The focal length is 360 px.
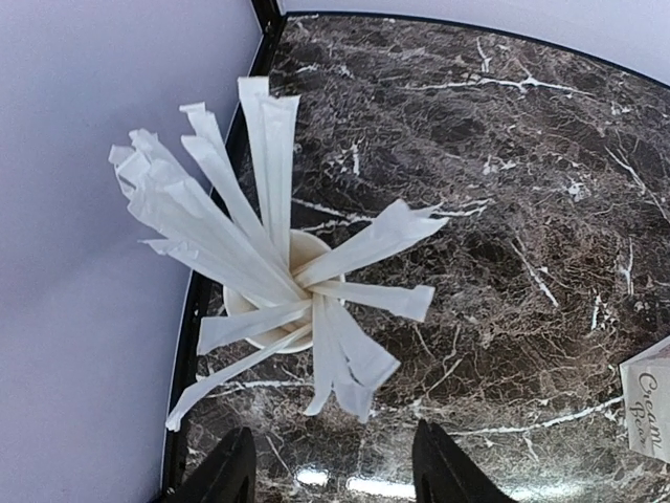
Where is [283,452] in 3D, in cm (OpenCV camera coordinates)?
(-4.3, 19.9, 32.1)

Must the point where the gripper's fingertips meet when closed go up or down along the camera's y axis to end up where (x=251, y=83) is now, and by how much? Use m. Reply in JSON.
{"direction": "up", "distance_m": 0.132}

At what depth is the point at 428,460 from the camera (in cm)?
8.2

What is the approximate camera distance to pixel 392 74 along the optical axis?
1.357 feet

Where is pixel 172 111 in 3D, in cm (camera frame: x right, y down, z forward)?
(-16.0, -14.6, 33.1)

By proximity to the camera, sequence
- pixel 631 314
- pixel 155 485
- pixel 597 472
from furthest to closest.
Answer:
pixel 155 485
pixel 631 314
pixel 597 472

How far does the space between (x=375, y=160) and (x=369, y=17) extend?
0.250 m

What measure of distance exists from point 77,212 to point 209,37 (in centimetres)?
26.7

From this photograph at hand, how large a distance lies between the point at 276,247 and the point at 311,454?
0.720 ft

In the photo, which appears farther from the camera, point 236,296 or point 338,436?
point 338,436

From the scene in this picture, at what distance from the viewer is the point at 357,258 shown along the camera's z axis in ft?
0.600

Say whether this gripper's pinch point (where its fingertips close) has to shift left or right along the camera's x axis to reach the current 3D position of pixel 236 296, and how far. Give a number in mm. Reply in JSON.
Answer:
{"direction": "left", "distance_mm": 67}

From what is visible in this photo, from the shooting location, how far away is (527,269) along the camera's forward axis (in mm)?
337

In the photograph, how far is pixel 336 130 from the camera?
0.400 m

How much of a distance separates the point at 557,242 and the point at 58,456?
1.733ft

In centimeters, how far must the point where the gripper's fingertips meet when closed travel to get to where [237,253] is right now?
12.1

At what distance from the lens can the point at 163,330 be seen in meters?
0.375

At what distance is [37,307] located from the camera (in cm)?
20.0

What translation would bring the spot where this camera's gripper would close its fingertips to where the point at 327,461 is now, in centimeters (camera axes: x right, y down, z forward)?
(-0.1, 15.2, 22.2)

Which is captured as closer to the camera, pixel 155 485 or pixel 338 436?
pixel 338 436

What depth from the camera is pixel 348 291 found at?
21.8 centimetres

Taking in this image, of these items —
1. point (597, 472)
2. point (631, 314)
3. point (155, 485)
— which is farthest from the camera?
point (155, 485)

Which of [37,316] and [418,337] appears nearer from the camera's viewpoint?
[37,316]

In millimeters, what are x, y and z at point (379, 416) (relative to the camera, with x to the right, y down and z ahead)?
(51, 158, 320)

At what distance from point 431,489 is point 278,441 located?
28.7 centimetres

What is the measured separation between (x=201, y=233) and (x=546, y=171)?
0.383 m

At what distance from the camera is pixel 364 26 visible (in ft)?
1.446
